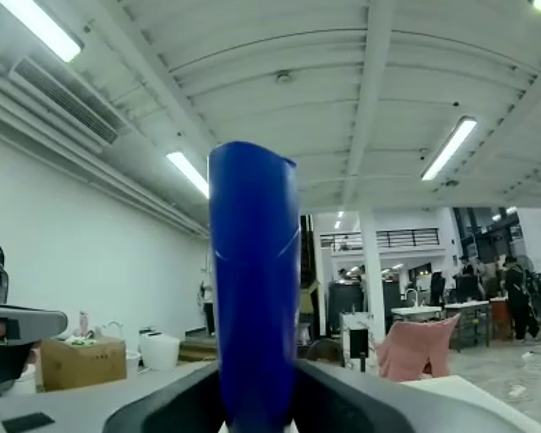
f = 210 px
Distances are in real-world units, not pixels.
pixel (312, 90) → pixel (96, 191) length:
2.9 meters.
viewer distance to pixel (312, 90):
1.9 meters.
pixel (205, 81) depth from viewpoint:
1.7 meters.
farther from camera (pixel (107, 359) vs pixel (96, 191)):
Pixel (96, 191).
